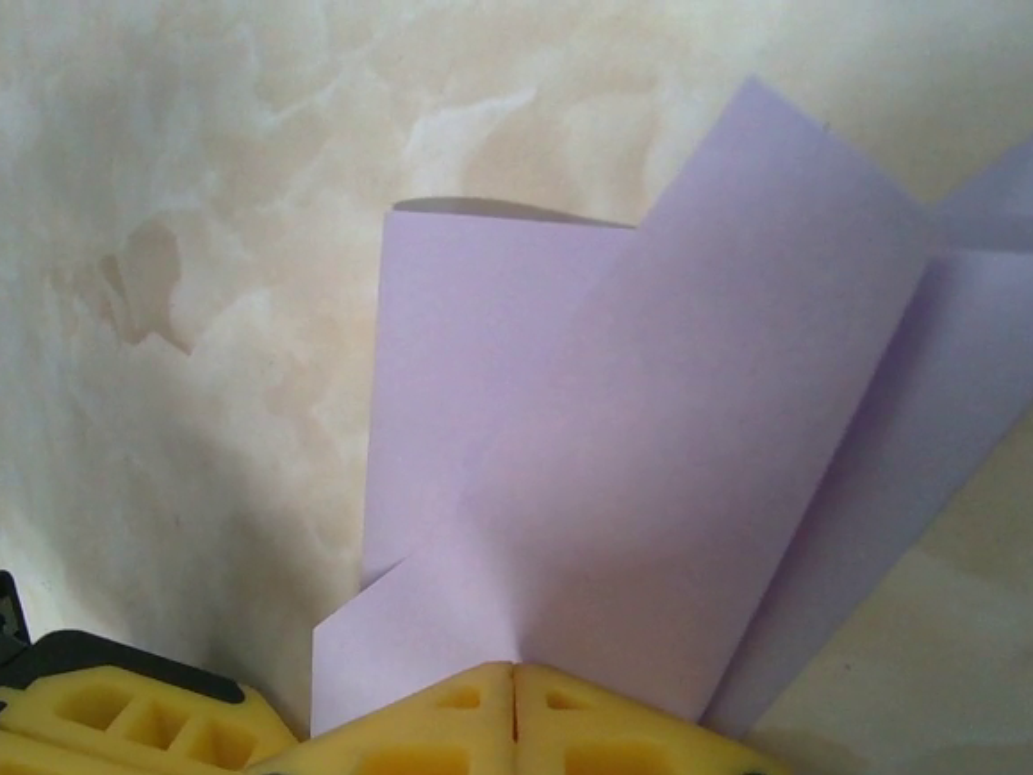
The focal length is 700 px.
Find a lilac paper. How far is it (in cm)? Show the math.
Pixel: (625, 518)
Endpoints: (527, 396), (765, 584)
Span in pixels = √((765 − 527)² + (584 − 396)²) = 303 px
Actual span ≈ 3.4 cm
Distance from the camera = focal length × actual span / span in pixels = 700 × 3.4 / 303 = 7.9 cm
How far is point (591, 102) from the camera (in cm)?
7.7
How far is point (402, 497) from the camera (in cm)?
10.5
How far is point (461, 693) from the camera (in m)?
0.082
